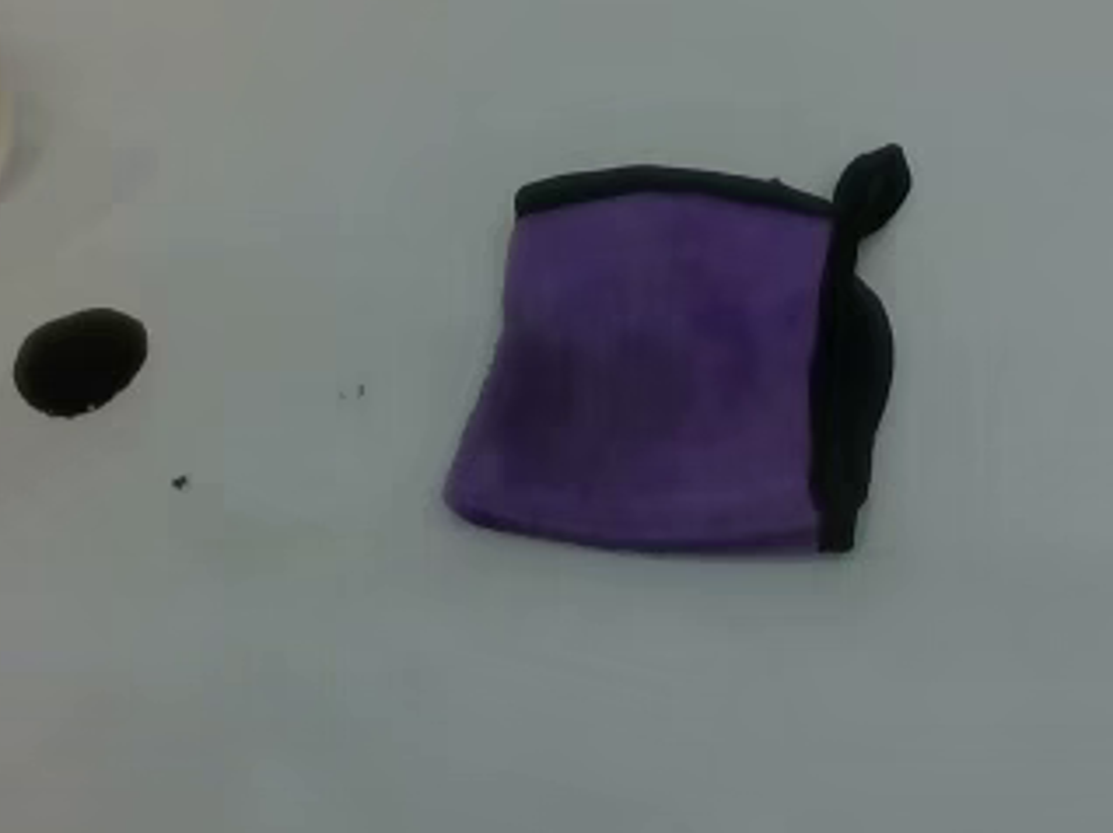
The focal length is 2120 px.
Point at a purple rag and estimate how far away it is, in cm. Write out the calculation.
Location: (684, 393)
Edges: (504, 324), (890, 361)
Size in pixels = √((890 − 504)² + (361 − 324)²) = 388 px
Physical size ≈ 10.9 cm
Depth = focal length × physical size ÷ size in pixels = 2120 × 10.9 ÷ 388 = 59.6 cm
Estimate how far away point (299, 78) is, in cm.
64.7
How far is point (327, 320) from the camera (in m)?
0.610
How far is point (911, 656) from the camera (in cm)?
54.6
